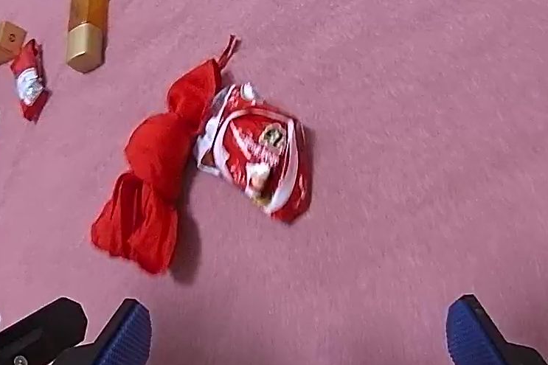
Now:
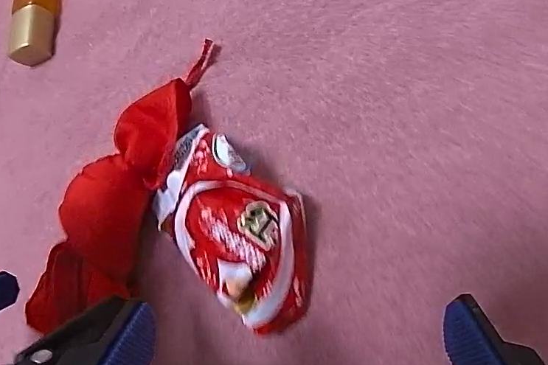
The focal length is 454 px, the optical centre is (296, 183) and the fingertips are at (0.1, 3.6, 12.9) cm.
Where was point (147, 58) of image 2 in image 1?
[186, 52]
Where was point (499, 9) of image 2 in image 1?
out of view
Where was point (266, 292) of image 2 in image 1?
[279, 184]
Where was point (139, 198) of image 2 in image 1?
[185, 142]
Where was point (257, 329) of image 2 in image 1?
[273, 213]
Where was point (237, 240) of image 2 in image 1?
[259, 149]
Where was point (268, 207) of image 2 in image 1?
[280, 127]
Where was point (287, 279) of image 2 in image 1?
[293, 177]
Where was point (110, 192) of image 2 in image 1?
[165, 134]
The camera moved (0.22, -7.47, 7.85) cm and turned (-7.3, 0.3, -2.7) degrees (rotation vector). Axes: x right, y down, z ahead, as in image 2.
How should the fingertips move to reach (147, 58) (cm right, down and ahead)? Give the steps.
Same point in image 1: (186, 52)
Lens distortion: noticeable, but triangulation still works here
Without the rotation = (186, 52) rotated by (7.3, -0.3, 2.7) degrees = (186, -19)
Disparity in y = -19 - 58 = -77 px
Pixels from centre = -19 - 183 = -202 px
Depth = (focal length * move down - pixels from centre * move ahead) / disparity = (454 * (-7.47) - (-202) * 7.85) / (-77) = (-3391.38 - (-1585.7)) / (-77) = -1805.68 / (-77) = 23.5 cm
Right of the camera: about -8.3 cm
Down from the camera: about -6.9 cm
From the fingertips = (right, down, depth) - fingertips = (-8.3, -6.9, 23.5) - (0.1, 3.6, 12.9) = (-8.4, -10.5, 10.6) cm
Would closing now pinch that exact spot? no
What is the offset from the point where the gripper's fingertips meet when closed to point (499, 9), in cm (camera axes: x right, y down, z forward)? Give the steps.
Same point in image 1: out of view, so can't triangulate
Estimated depth: about 17.3 cm
Right of the camera: about 8.8 cm
Down from the camera: about -7.6 cm
From the fingertips = (right, down, depth) - fingertips = (8.8, -7.6, 17.3) - (0.1, 3.6, 12.9) = (8.7, -11.2, 4.4) cm
Would closing now pinch that exact spot? no
